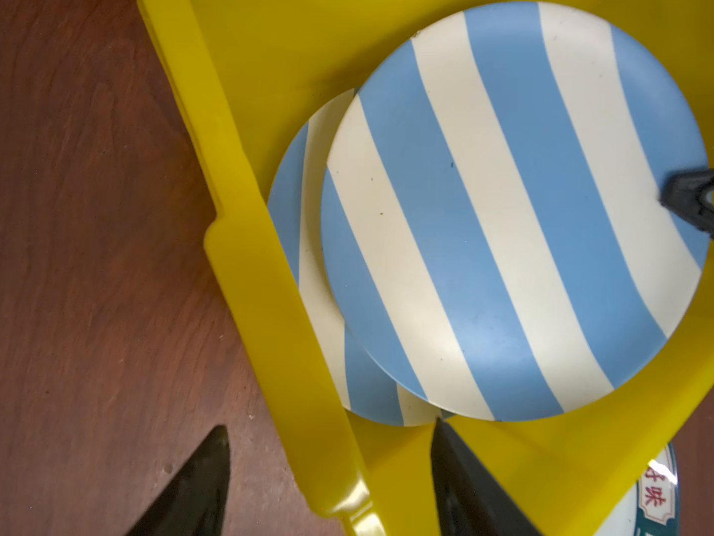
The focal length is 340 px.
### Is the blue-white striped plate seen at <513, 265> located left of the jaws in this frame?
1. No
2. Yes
1

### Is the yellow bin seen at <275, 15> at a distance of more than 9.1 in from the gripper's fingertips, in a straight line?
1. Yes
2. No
2

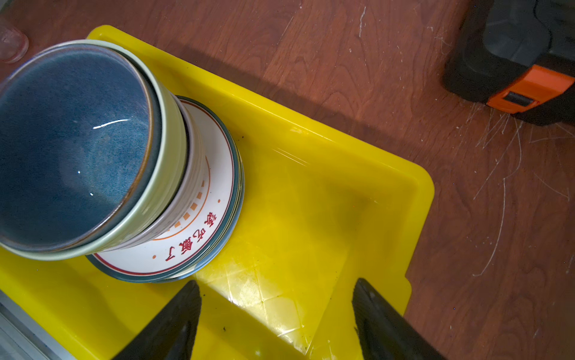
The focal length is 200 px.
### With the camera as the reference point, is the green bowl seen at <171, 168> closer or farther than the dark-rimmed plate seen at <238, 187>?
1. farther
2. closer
2

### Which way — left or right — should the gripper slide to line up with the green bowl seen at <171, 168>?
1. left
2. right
1

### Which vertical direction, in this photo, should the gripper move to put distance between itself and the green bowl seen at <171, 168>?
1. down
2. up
1

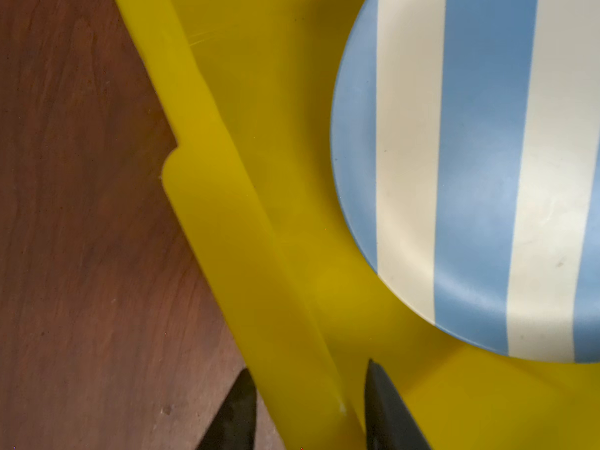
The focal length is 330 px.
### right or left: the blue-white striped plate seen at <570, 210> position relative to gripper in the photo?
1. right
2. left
1

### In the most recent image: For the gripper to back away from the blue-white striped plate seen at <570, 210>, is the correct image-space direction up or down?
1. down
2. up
1

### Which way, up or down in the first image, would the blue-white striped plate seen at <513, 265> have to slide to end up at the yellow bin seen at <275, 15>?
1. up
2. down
1

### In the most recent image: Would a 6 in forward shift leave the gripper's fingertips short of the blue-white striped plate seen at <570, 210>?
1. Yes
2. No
2

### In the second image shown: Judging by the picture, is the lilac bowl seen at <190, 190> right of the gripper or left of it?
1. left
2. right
1

